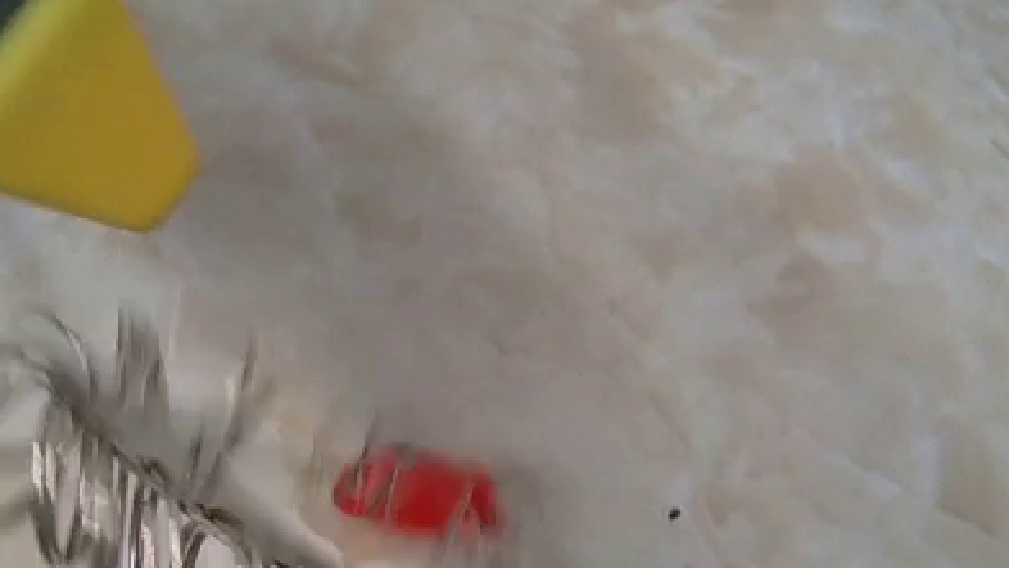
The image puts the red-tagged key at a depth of 29.9 cm.
